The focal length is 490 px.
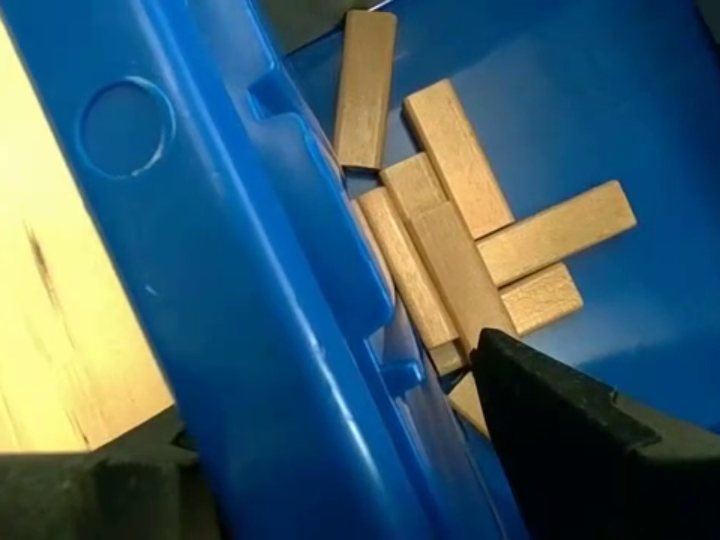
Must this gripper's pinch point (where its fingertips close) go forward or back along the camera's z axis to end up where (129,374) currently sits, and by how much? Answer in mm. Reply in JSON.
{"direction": "forward", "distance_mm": 90}

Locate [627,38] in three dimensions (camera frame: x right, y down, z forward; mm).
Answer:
(142, -123, 262)

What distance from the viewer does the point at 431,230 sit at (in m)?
0.237

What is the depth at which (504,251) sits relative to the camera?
9.70 inches

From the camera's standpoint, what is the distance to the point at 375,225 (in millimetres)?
239

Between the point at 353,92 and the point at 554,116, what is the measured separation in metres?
0.106

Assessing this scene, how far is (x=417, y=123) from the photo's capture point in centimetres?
24.6

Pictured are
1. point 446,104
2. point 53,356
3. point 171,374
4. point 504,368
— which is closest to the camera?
point 171,374

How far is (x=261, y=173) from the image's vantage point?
0.052 metres

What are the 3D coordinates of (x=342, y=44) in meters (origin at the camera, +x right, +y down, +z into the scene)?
(-0.009, -0.120, 0.259)

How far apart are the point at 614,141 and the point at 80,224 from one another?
10.35 inches

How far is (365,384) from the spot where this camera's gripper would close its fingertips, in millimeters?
55

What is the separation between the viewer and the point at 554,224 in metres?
0.249

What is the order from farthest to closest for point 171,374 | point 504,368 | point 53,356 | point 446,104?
point 446,104 → point 53,356 → point 504,368 → point 171,374

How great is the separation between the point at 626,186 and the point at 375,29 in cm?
15.3

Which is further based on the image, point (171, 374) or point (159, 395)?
point (159, 395)

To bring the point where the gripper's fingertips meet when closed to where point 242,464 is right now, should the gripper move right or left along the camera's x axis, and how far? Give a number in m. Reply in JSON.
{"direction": "left", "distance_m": 0.019}

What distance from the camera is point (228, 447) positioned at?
2.00 inches

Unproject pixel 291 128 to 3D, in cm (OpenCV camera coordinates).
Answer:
(-0.8, -1.7, 5.7)

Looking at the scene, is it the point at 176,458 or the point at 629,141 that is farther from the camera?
the point at 629,141

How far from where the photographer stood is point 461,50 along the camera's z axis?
25.9 cm

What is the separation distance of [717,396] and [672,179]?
0.114 meters

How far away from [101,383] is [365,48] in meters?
0.200

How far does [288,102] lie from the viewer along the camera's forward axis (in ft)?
0.212

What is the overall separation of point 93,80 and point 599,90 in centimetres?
27.1

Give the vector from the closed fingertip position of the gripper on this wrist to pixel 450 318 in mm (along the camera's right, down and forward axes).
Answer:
(37, 5, 131)

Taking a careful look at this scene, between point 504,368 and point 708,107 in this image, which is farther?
point 708,107
